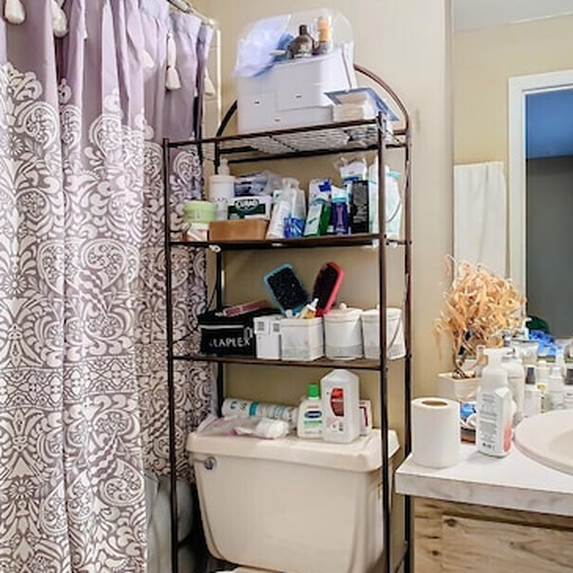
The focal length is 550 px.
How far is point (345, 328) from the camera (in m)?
1.339
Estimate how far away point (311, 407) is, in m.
1.384
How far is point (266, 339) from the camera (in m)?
1.355
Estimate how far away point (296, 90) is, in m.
1.327
